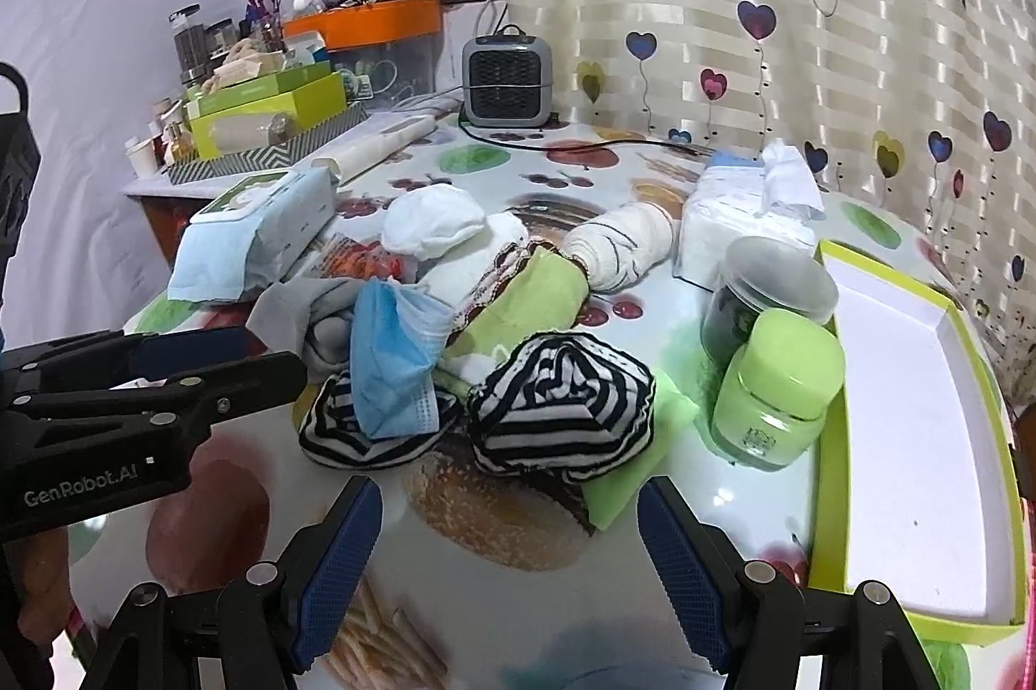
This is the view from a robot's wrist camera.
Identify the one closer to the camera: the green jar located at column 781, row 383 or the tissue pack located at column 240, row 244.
Between the tissue pack located at column 240, row 244 and the green jar located at column 781, row 383, the nearer to the camera turns out to be the green jar.

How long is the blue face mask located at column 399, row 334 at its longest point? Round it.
Judging from the image, the blue face mask located at column 399, row 334 is about 6 cm long.

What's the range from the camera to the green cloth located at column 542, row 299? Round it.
The camera is separated from the green cloth located at column 542, row 299 by 23 cm.

